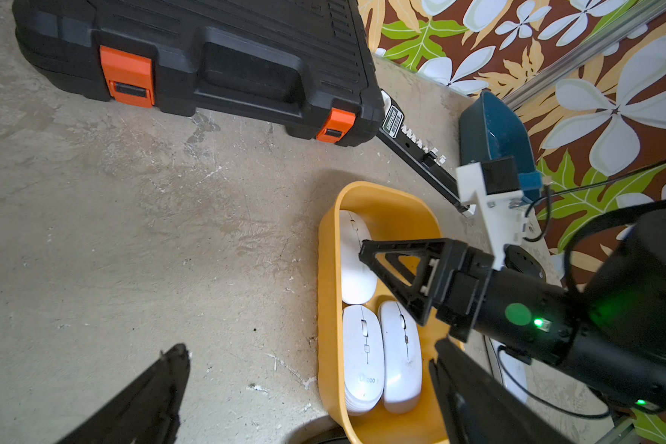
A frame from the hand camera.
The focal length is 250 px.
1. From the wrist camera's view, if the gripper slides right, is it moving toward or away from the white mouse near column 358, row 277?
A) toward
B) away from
A
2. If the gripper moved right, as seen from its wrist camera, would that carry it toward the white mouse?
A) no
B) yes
B
